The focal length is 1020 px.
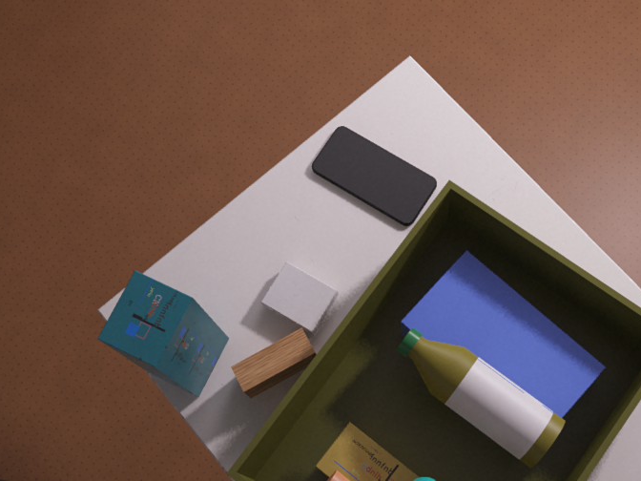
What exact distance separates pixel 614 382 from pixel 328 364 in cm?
33.2

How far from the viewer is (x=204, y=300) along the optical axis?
1.249 m

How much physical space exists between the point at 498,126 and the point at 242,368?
3.584 feet

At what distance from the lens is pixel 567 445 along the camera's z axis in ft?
3.801

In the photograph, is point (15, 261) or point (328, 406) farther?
point (15, 261)

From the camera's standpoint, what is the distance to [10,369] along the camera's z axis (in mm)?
2031

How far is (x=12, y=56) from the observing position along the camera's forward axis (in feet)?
7.325

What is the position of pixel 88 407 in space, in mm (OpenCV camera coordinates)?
(-451, 323, 1996)

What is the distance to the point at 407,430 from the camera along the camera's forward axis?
1.179 meters

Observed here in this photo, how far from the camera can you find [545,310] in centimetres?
120.5

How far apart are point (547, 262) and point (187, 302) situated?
15.79 inches

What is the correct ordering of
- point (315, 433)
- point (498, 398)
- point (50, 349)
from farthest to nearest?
point (50, 349) > point (315, 433) > point (498, 398)

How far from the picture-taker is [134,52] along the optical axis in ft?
7.247

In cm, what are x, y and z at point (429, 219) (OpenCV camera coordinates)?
(12.2, -2.3, 114.2)

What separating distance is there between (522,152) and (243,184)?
571 millimetres

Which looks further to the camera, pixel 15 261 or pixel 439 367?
pixel 15 261

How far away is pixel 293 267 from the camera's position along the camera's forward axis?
1229mm

